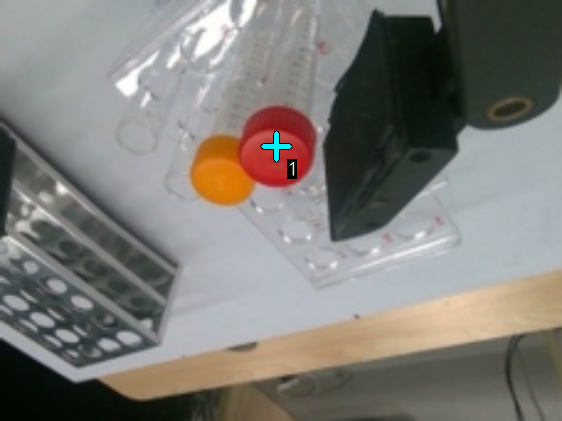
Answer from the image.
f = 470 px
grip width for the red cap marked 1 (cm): 2.0
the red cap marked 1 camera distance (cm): 12.4
